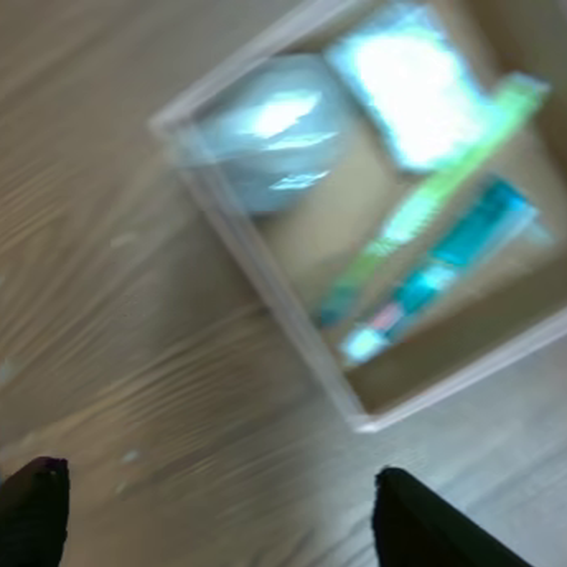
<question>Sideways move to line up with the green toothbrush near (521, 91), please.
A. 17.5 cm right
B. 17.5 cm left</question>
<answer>A</answer>
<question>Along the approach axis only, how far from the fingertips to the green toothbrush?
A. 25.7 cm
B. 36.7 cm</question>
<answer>A</answer>
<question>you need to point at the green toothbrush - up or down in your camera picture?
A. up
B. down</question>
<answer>A</answer>
